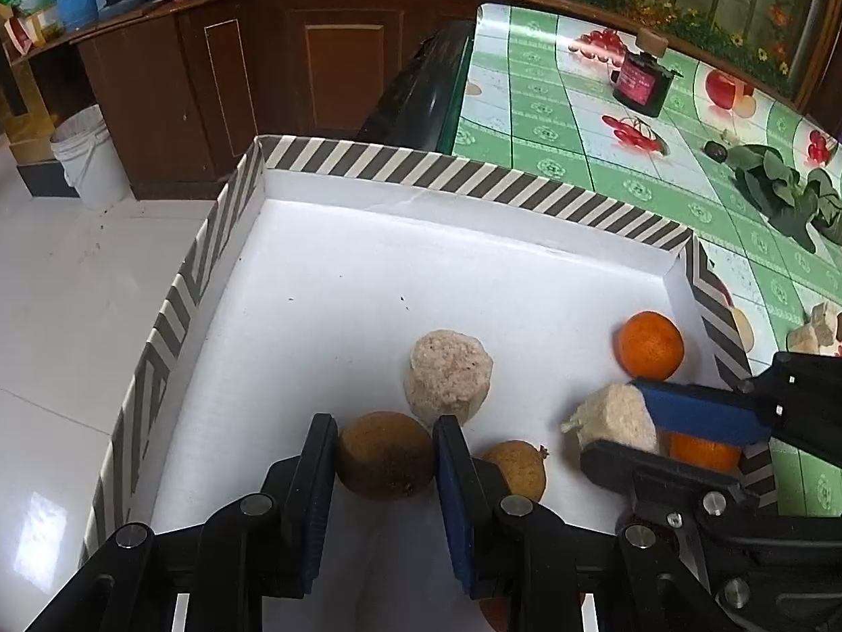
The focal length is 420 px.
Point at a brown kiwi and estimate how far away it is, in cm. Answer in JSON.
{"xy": [386, 459], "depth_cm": 10.5}
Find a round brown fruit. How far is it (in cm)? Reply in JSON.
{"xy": [521, 466], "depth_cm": 11.6}
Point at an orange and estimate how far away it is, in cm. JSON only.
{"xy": [649, 341], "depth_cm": 14.5}
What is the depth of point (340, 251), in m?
0.178
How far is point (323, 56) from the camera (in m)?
1.039
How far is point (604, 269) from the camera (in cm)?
19.2
